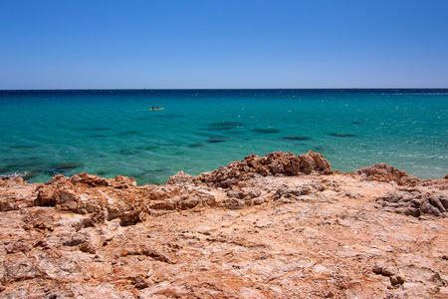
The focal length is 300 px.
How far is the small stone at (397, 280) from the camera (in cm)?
365.0
